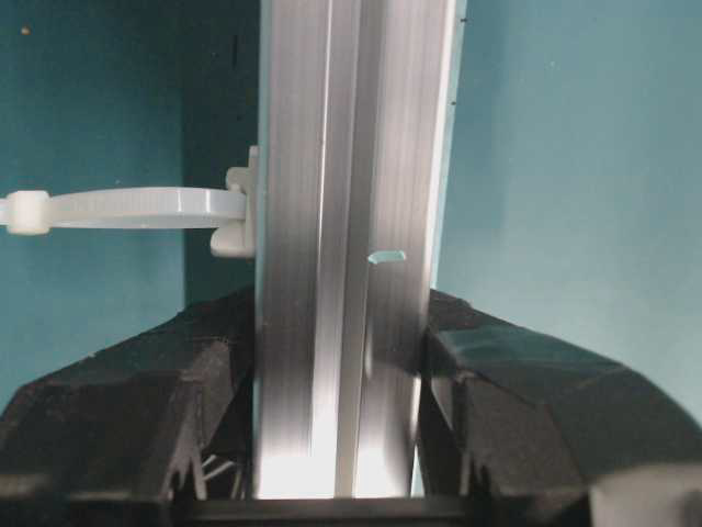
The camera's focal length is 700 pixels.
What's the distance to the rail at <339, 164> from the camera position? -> 111 mm
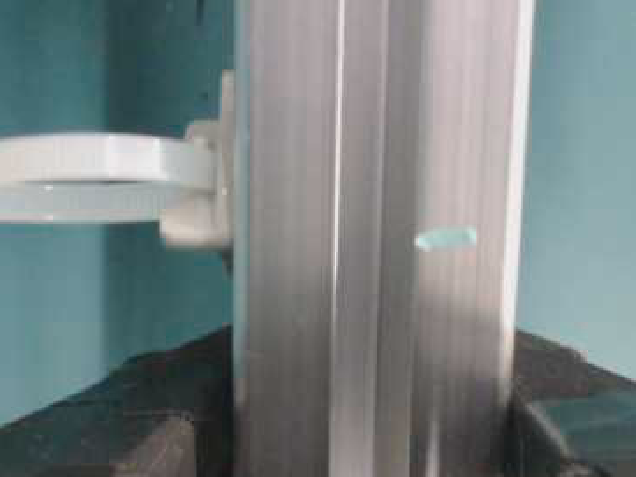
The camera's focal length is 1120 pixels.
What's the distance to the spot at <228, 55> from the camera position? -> 203 mm
